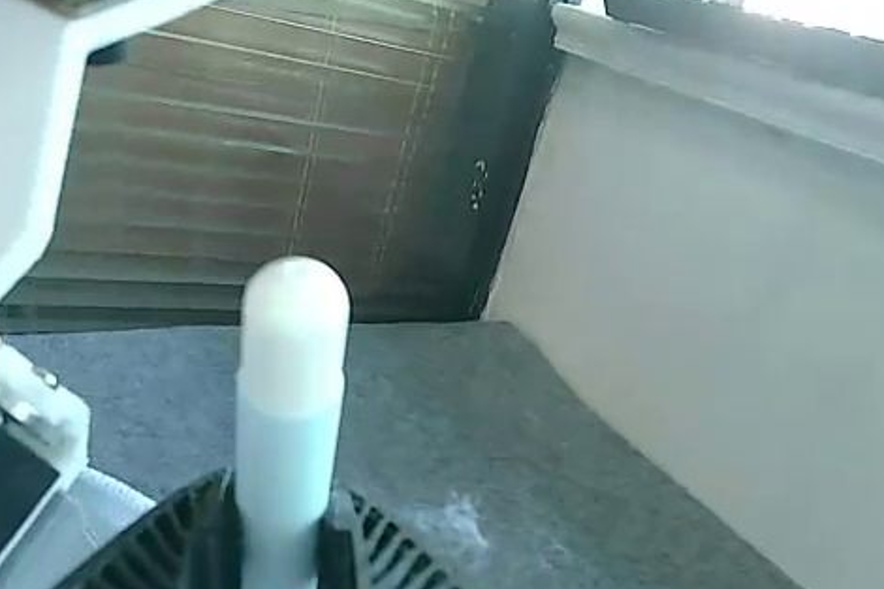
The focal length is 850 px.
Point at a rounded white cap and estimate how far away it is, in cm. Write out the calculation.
Location: (298, 300)
Endpoints: (242, 333), (345, 339)
Size in the image = √((345 - 242)² + (339 - 333)²) = 103 px
Real size ≈ 1.3 cm
Distance from the camera = focal length · real size / size in the image = 850 · 1.3 / 103 = 10.7 cm
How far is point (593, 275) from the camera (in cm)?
64.2
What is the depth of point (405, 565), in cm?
10.4
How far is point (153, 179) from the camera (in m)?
0.633
